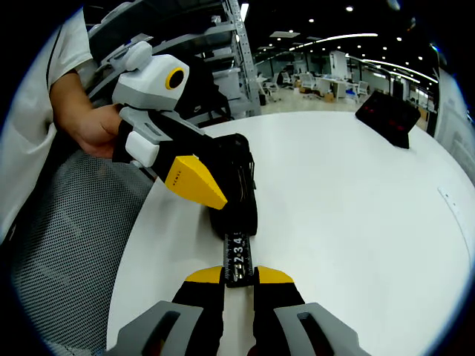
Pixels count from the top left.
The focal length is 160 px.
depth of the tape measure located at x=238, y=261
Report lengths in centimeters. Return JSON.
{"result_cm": 11.9}

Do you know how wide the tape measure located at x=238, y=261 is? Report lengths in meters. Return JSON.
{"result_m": 0.023}

